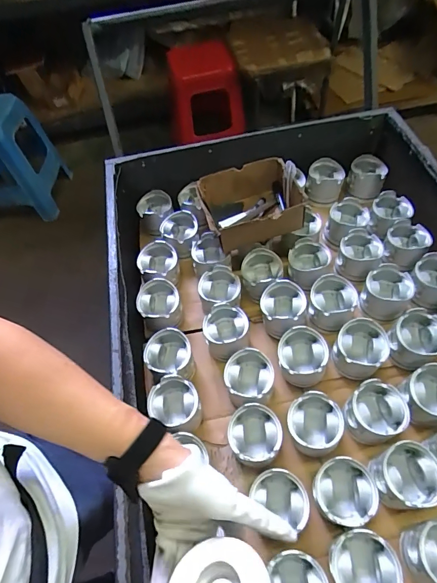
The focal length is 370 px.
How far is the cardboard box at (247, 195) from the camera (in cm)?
85.7
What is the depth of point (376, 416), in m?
0.629
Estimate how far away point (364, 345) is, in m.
0.685
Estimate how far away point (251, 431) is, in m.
0.627
